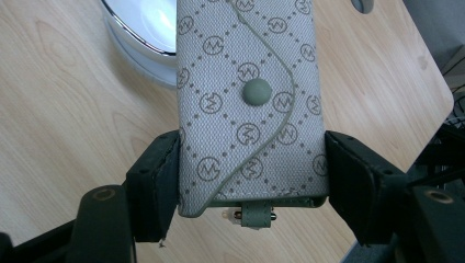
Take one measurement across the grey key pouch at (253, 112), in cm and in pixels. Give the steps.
True size: about 5.0 cm
Endpoints: (179, 114), (320, 112)
Apparent size = sqrt((320 - 179)^2 + (114 - 112)^2) = 141 px
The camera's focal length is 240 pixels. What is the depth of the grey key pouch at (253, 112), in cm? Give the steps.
Depth = focal length * true size / apparent size = 240 * 5.0 / 141 = 8.5 cm
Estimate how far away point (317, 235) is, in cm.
28.2
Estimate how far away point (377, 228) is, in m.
0.067
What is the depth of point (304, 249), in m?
0.273
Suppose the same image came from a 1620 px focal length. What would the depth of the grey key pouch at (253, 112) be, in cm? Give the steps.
Depth = focal length * true size / apparent size = 1620 * 5.0 / 141 = 57.4 cm
